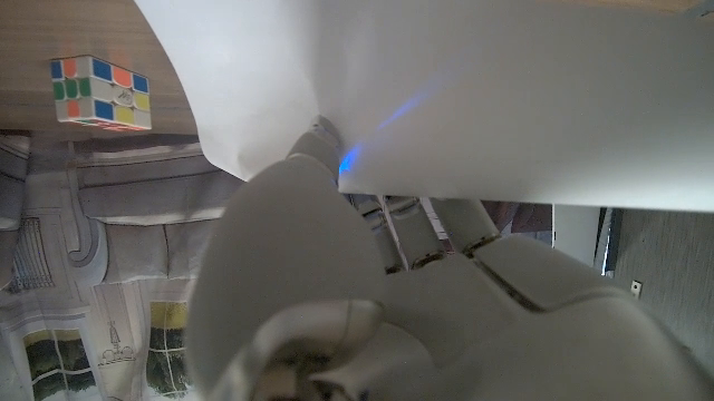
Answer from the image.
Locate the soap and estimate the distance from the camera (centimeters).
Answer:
I'd need a view that shows the soap, and this one doesn't.
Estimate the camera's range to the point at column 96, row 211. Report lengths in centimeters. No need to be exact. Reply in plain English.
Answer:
Somewhere near 70 cm.
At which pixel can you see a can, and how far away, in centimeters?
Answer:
I don't see a can.
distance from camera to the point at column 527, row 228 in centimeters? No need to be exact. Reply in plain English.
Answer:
It's roughly 78 cm from the lens.
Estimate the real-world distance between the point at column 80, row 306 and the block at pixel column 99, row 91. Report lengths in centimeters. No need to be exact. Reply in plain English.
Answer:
The distance is about 81 cm.
